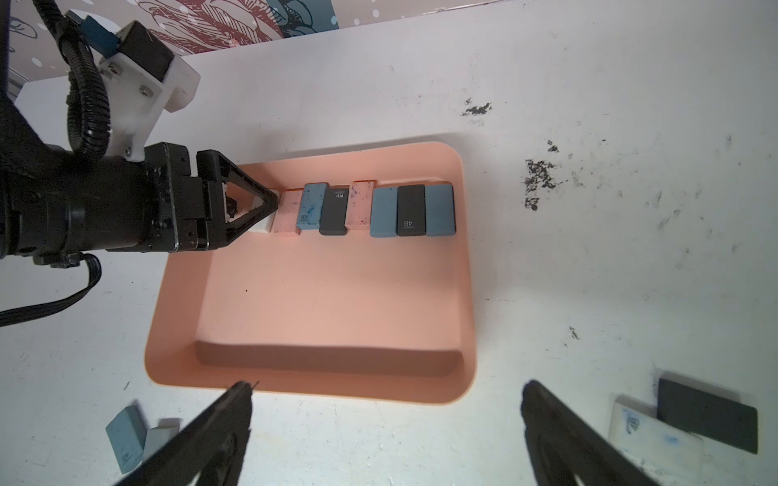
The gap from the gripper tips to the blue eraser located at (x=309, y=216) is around eight inches.
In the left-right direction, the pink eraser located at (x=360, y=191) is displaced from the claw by one inch to the left.
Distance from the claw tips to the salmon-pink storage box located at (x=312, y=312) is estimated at seven inches.
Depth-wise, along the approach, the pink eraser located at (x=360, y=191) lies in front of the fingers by eight inches.
